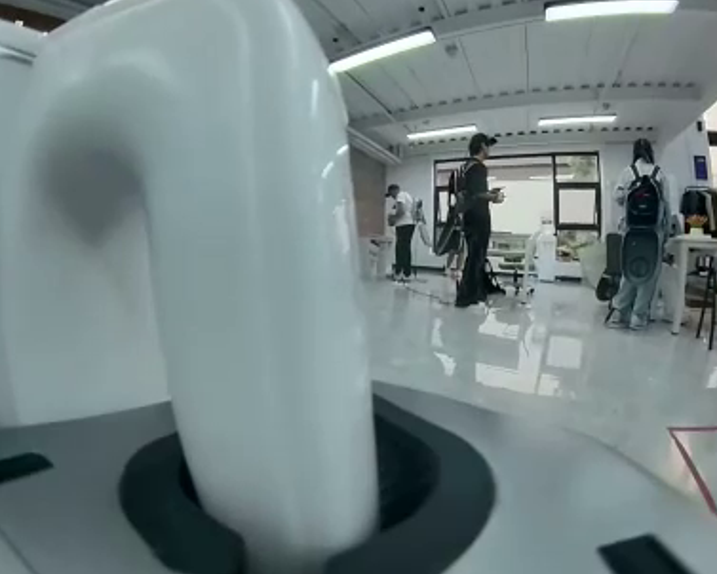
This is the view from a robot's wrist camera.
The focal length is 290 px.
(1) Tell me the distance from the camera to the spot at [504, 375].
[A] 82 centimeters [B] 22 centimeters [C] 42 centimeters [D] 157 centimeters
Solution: [D]
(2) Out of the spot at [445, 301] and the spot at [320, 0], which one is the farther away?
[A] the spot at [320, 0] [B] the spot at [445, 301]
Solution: [B]
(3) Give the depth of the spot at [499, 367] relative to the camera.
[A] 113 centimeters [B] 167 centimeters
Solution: [B]
